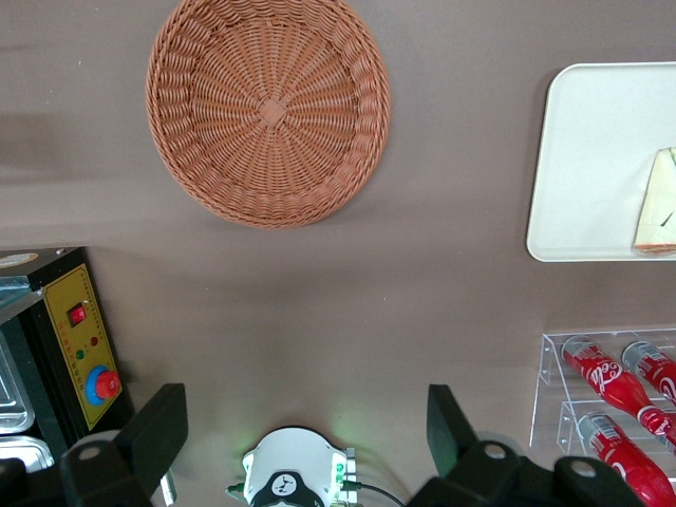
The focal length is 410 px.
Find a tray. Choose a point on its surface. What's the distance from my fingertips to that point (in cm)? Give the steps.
Where the fingertips would meet: at (310, 390), depth: about 16.3 cm
Tray: at (608, 115), depth: about 53.5 cm
Forward = object depth - fingertip depth = 53.5 - 16.3 = 37.2 cm
Right of the fingertips: about 36.5 cm
Down from the fingertips: about -24.1 cm
Total distance = sqrt(forward^2 + right^2 + down^2) = sqrt(37.2^2 + 36.5^2 + (-24.1)^2) = 57.4 cm
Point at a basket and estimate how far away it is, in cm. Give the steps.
Location: (268, 90)
Edges: (148, 114), (389, 114)
Span in pixels = 389 - 148 = 241 px
Physical span: about 29.2 cm
Distance = focal length * physical span / span in pixels = 410 * 29.2 / 241 = 49.7 cm
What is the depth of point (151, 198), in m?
0.587
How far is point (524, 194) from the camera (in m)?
0.576
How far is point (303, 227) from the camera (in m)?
0.598
